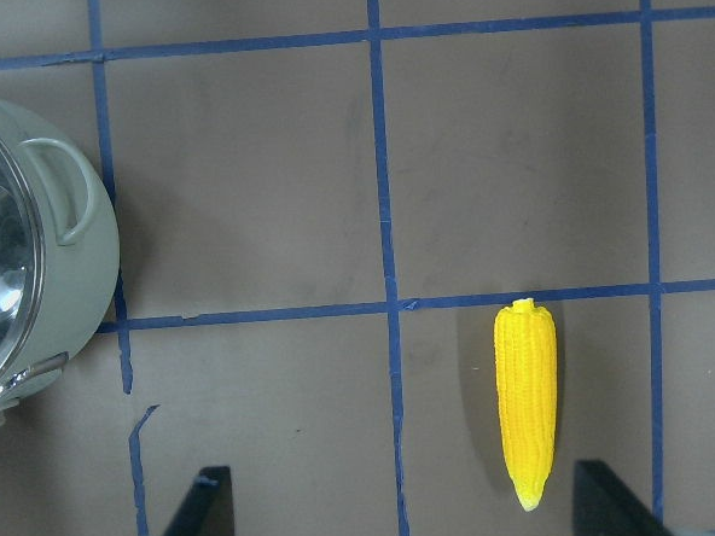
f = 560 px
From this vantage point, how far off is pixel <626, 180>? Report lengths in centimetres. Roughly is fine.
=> 49 cm
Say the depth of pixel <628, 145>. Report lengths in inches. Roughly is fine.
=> 19 in
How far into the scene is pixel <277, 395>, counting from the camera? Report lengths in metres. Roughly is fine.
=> 0.51 m
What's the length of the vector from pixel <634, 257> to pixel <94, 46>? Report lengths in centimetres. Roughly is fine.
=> 51 cm
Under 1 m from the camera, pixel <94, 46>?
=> Yep
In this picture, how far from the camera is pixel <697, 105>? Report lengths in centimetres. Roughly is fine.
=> 49 cm
